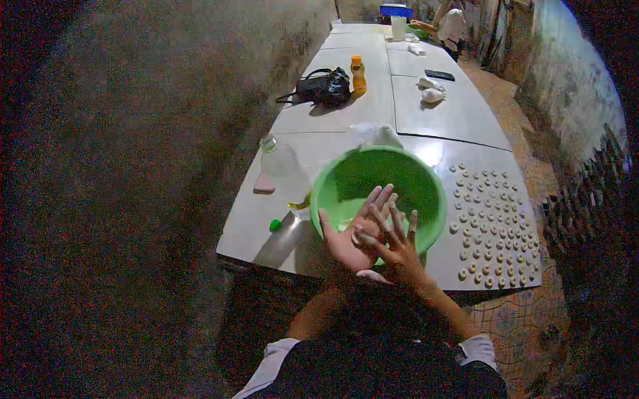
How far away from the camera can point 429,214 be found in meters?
0.389

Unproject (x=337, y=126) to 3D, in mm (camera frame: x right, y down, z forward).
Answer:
(50, -285, 697)

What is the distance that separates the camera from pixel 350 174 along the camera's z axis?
1.638 ft

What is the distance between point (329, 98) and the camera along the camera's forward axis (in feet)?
2.555

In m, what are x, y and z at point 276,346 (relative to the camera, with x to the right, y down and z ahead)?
(-0.082, 0.244, 0.288)

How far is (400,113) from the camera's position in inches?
27.15

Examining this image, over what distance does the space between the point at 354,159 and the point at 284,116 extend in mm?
496

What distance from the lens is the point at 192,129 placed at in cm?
60.0

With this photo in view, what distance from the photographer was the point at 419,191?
16.49 inches

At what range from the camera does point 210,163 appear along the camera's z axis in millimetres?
592

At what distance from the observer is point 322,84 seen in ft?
2.694

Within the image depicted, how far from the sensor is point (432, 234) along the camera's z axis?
0.371 m

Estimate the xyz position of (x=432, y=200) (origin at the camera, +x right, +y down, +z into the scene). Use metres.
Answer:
(0.234, -0.011, 0.395)
